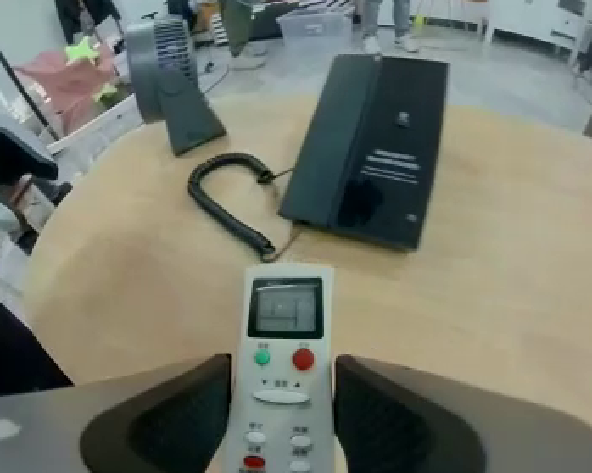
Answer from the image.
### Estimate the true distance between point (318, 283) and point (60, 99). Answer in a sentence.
My estimate is 260.9 cm.

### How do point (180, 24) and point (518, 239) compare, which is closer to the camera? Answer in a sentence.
Point (518, 239) sits closer.

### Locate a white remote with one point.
(285, 324)

